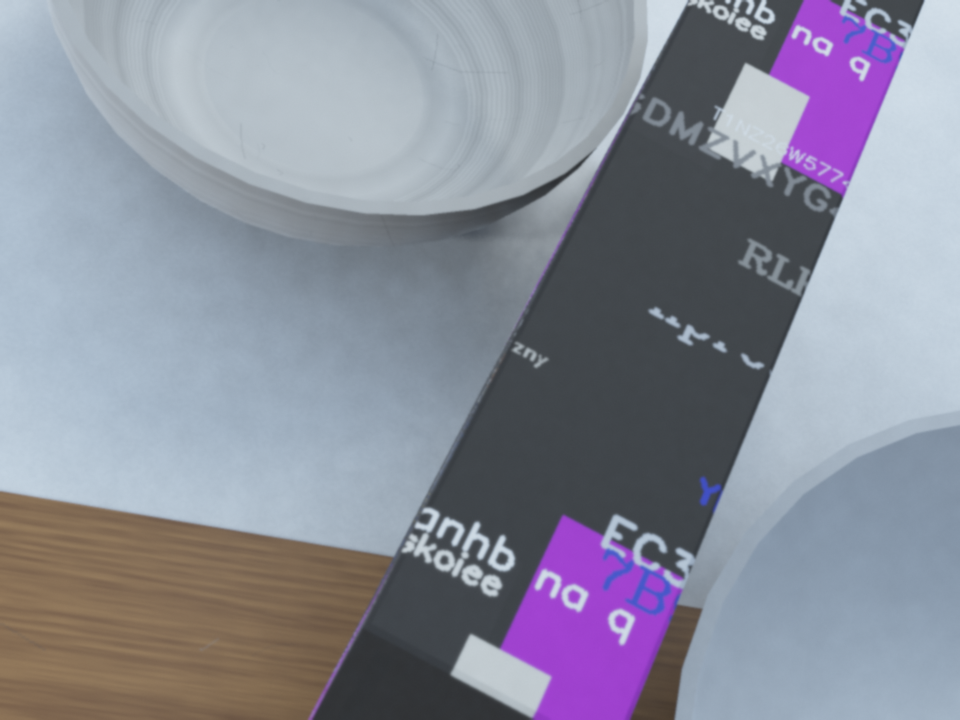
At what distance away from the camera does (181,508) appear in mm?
374

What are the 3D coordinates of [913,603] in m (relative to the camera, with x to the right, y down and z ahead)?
(0.087, 0.049, 0.393)

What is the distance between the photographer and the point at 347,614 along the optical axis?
1.217 ft

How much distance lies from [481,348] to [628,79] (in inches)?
2.50

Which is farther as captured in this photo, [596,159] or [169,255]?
[596,159]

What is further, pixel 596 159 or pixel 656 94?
pixel 596 159

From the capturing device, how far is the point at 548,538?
28.3 centimetres

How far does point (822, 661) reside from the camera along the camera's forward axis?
1.247 feet

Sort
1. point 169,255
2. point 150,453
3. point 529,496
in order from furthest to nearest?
point 169,255 > point 150,453 > point 529,496

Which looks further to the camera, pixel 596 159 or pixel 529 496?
pixel 596 159

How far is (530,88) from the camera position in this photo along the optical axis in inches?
17.05

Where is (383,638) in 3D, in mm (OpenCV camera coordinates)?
(-13, 38, 269)

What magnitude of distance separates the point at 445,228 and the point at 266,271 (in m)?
0.047

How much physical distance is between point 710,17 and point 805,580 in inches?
4.29

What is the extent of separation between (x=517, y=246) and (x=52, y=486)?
117mm

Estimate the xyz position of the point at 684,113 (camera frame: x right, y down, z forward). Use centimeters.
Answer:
(3.5, -4.2, 33.3)

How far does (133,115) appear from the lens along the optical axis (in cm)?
36.5

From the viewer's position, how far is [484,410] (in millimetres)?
291

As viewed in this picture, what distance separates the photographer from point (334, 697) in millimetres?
289

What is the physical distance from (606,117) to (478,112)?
0.049 metres

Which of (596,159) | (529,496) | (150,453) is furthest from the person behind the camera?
(596,159)

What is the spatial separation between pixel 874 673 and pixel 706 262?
0.369 ft

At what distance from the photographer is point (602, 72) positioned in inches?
16.45
